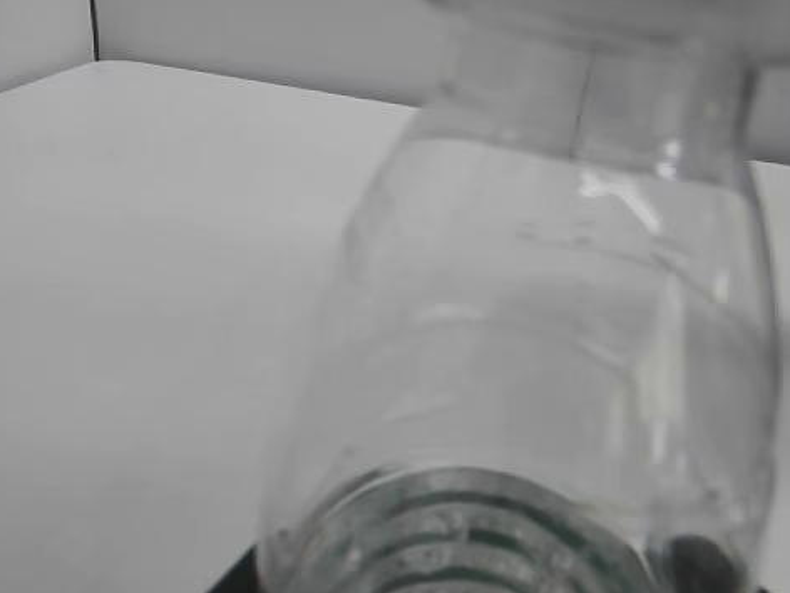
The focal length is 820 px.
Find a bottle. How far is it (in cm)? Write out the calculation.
Position in the image: (519, 329)
Endpoints: (308, 377), (778, 389)
Apparent size = √((778 − 308)² + (389 − 377)²) = 470 px
Real size ≈ 19.8 cm
Depth = focal length × real size / apparent size = 820 × 19.8 / 470 = 34.5 cm
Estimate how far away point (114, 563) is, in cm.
22.7
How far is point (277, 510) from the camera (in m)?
0.253
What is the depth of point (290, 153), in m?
0.549
